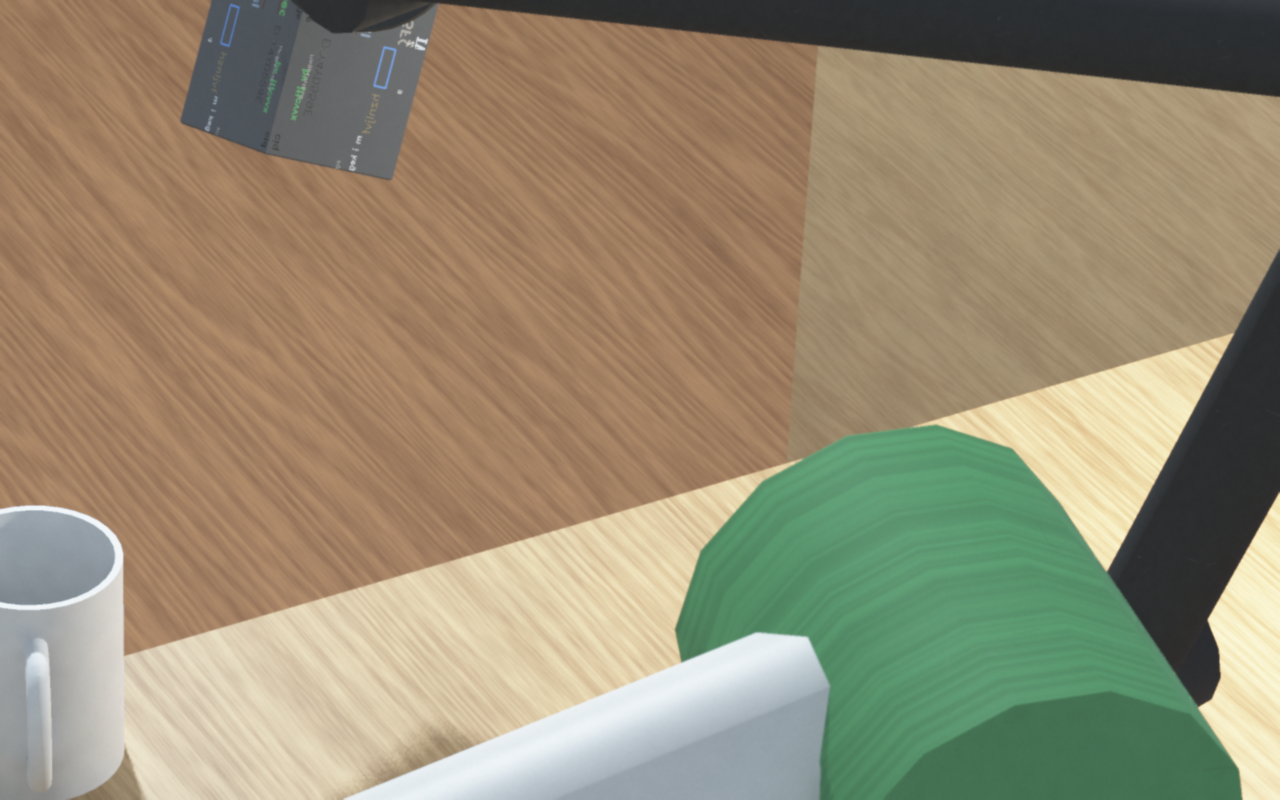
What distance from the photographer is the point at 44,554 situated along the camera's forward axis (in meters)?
2.19

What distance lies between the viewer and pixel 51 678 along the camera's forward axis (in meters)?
2.14

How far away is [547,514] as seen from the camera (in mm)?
4023

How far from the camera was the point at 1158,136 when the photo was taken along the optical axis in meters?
3.33

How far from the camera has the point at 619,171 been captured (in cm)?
447.0

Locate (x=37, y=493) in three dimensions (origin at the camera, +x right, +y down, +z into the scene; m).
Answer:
(-0.471, 0.073, 4.014)

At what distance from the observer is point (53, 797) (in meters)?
2.17

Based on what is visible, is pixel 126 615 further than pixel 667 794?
Yes

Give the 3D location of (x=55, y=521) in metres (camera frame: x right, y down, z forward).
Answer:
(-0.248, 0.052, 2.180)

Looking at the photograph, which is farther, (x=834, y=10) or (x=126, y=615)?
(x=126, y=615)

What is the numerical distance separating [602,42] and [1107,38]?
2.90 meters

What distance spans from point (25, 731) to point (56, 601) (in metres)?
0.07

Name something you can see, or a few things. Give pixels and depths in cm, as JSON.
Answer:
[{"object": "mug", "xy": [59, 653], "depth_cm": 213.2}]

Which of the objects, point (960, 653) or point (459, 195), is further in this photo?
point (459, 195)

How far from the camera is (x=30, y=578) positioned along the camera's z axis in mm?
2196

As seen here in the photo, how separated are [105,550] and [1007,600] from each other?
38.67 inches

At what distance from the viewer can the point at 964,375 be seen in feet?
11.88

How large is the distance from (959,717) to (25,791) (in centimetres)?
102.1
